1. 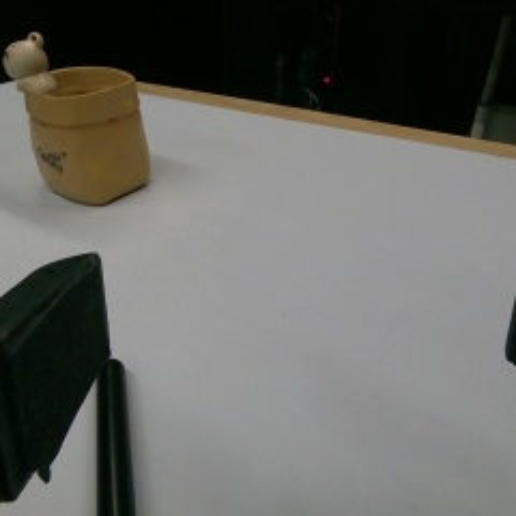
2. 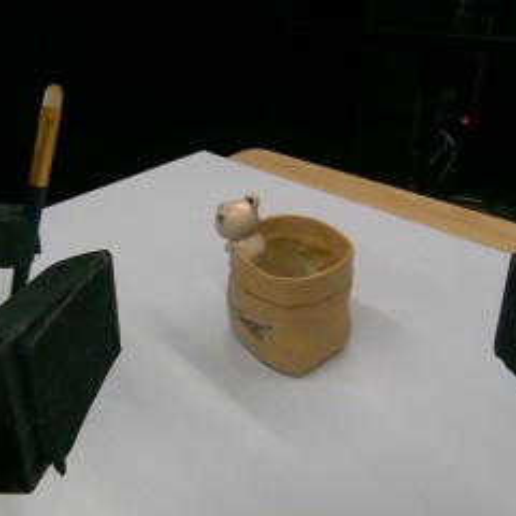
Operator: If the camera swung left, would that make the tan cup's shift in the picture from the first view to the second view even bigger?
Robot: yes
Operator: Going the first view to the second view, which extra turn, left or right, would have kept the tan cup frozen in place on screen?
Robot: right
